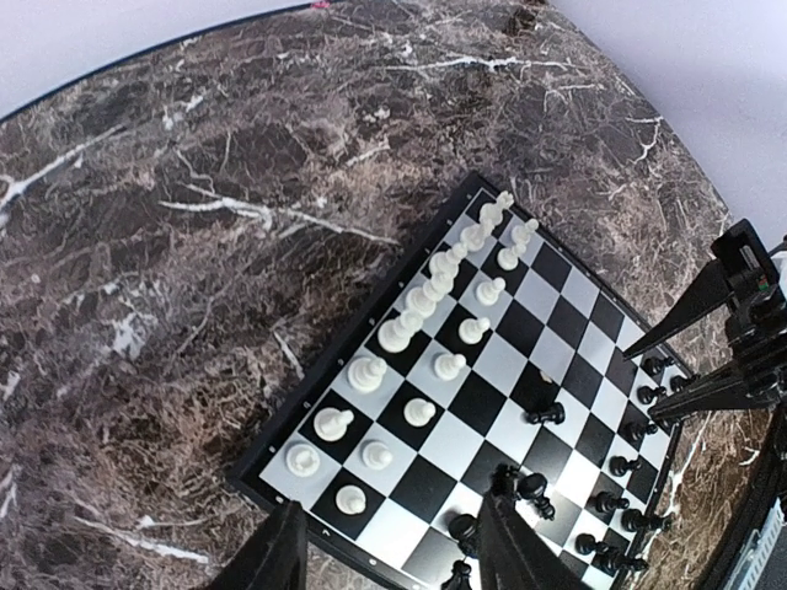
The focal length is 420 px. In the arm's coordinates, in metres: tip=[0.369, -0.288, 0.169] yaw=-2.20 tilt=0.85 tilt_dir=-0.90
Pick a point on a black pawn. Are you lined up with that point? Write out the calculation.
Black pawn: pixel (553, 414)
Spot straight below the gripper: (321, 488)
Gap right in the image ≈ 0.144 m
Gap up in the image ≈ 0.040 m
Image right, in the arm's axes = (cos(yaw), sin(yaw)) = (cos(-2.20), sin(-2.20)) = (-0.589, -0.808)
Image up, in the arm's axes = (-sin(yaw), cos(yaw)) = (0.808, -0.589)
Move = gap right × image right + gap up × image up = 0.144 × (-0.589, -0.808) + 0.040 × (0.808, -0.589) = (-0.052, -0.140) m
New position = tip + move = (0.369, -0.288) + (-0.052, -0.140) = (0.317, -0.428) m
Length of the move = √((-0.052)² + (-0.140)²) = 0.149 m
Lined up (within 0.02 m)? 0.149 ≥ 0.02, so no
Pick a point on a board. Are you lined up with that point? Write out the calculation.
Board: pixel (561, 331)
Spot straight below the gripper: (321, 488)
Gap right in the image ≈ 0.168 m
Gap up in the image ≈ 0.100 m
Image right, in the arm's axes = (cos(yaw), sin(yaw)) = (cos(-2.20), sin(-2.20)) = (-0.589, -0.808)
Image up, in the arm's axes = (-sin(yaw), cos(yaw)) = (0.808, -0.589)
Move = gap right × image right + gap up × image up = 0.168 × (-0.589, -0.808) + 0.100 × (0.808, -0.589) = (-0.018, -0.195) m
New position = tip + move = (0.369, -0.288) + (-0.018, -0.195) = (0.351, -0.483) m
Length of the move = √((-0.018)² + (-0.195)²) = 0.196 m
Lined up (within 0.02 m)? 0.196 ≥ 0.02, so no
